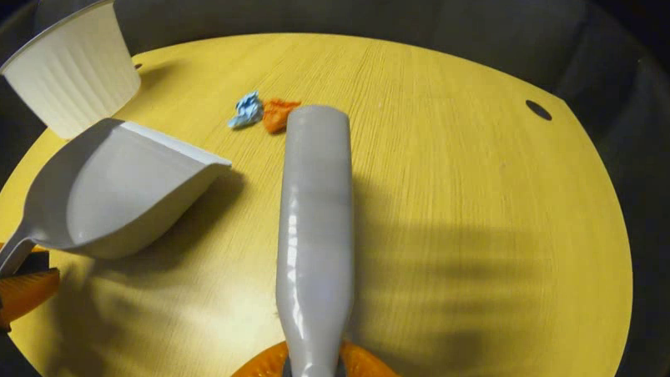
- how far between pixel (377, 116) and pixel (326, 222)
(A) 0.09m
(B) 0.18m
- B
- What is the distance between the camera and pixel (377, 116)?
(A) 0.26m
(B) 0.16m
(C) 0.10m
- A
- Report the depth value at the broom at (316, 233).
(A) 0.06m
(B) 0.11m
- B
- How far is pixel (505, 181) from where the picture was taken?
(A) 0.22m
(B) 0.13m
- A
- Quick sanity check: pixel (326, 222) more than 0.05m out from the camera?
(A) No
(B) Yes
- B
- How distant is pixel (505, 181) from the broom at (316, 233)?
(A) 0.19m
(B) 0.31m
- A
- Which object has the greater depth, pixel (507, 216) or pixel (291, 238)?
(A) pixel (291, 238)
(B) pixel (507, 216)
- B
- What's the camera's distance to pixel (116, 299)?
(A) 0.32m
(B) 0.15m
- B
